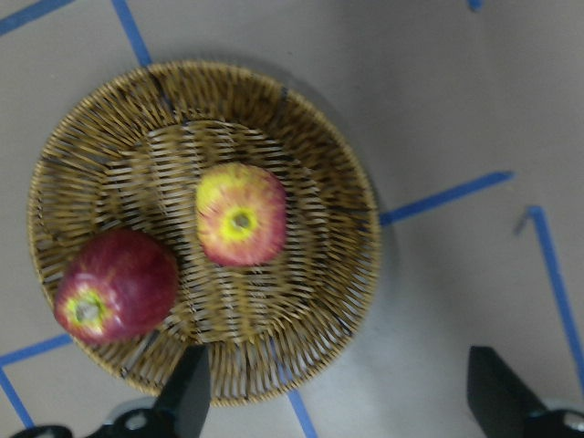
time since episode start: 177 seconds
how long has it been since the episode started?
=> 177 seconds
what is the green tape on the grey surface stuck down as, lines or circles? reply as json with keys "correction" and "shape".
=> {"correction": "the tape is blue, not green", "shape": "lines"}
Estimate depth: the basket @ <360, 265>. Report lengths in inches.
=> 12.0
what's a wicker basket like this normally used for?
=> it's normally used for holding or carrying things like fruit or bread.
Compute the norm of the vector from the point at <151, 362> to the basket @ <360, 265>. Report lengths in inches.
=> 7.1
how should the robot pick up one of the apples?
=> grip it gently so it doesn't bruise
